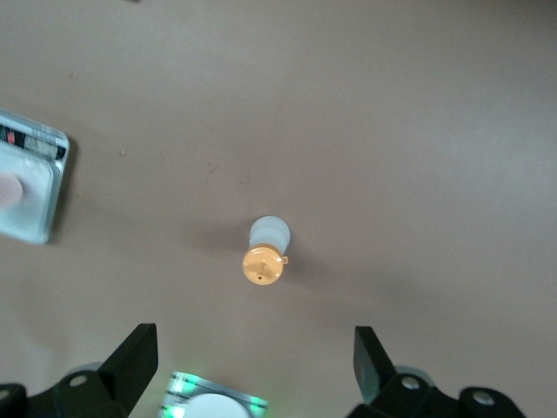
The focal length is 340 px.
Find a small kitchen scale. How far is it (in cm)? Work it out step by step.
Location: (33, 148)
Endpoints: (34, 122), (34, 243)
Apparent size = 243 - 122 = 121 px
Real size ≈ 20.6 cm
Depth = focal length · real size / apparent size = 340 · 20.6 / 121 = 57.9 cm
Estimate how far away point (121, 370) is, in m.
0.116
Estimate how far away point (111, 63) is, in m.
0.550
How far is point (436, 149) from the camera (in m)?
0.561
